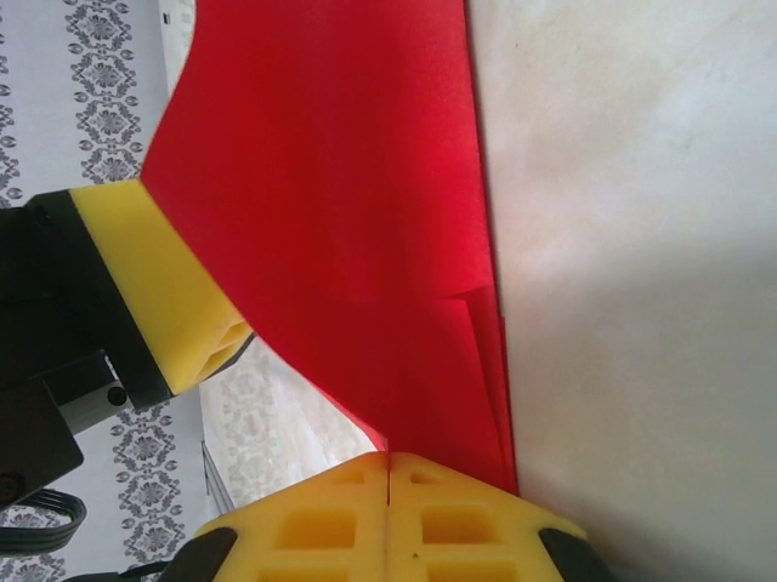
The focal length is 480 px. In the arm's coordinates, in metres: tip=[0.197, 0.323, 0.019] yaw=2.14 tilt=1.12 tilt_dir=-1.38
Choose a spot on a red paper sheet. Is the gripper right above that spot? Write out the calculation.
Red paper sheet: at (313, 158)
Where the gripper would land: (443, 463)
Gap right in the image ≈ -0.014 m
Gap up in the image ≈ 0.063 m
Image right, in the arm's axes = (cos(yaw), sin(yaw)) = (cos(2.14), sin(2.14)) = (-0.539, 0.842)
Image up, in the arm's axes = (-sin(yaw), cos(yaw)) = (-0.842, -0.539)
Move = gap right · image right + gap up · image up = -0.014 · (-0.539, 0.842) + 0.063 · (-0.842, -0.539) = (-0.045, -0.046) m
Target = tip + move = (0.197, 0.323) + (-0.045, -0.046) = (0.152, 0.277) m
Length of the move = √((-0.045)² + (-0.046)²) = 0.064 m
Lined up (within 0.02 m)? 0.064 ≥ 0.02, so no
